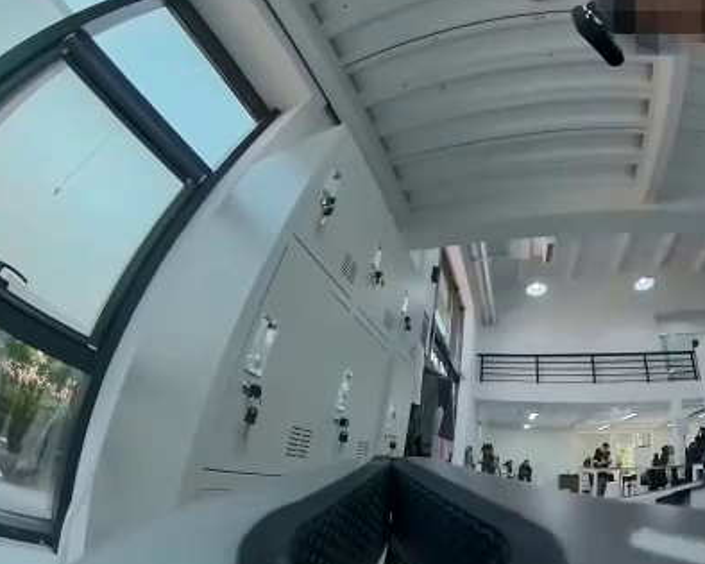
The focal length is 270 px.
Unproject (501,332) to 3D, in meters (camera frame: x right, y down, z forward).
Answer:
(4.223, 1.344, 6.838)

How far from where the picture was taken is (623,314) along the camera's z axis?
5.222 meters

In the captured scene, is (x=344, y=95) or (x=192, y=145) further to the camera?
(x=344, y=95)

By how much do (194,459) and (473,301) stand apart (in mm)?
7187

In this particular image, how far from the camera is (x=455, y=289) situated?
6.159m

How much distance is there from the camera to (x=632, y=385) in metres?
4.317

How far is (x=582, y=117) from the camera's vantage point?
46.85 inches

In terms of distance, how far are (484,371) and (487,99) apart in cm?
692.0

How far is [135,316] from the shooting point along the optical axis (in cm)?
77.2

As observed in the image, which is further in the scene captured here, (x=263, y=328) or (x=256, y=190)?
(x=256, y=190)

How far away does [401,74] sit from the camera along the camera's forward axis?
1424 millimetres

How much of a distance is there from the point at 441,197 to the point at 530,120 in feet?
2.864

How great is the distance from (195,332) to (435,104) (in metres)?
1.778

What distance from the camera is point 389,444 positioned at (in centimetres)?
78.3

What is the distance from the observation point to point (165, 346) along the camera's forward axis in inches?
19.75

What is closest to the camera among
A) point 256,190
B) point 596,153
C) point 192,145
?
point 256,190

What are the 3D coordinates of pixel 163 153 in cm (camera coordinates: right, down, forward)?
(-75.4, -52.9, 95.6)

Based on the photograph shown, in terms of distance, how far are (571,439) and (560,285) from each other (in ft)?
14.310

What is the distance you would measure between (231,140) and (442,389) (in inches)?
80.39

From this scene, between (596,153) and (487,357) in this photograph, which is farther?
(487,357)

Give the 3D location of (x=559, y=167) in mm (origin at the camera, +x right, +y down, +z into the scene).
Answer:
(1386, -848, 1518)

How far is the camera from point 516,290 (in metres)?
7.043

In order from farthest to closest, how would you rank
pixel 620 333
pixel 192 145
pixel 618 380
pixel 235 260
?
pixel 620 333 → pixel 618 380 → pixel 192 145 → pixel 235 260
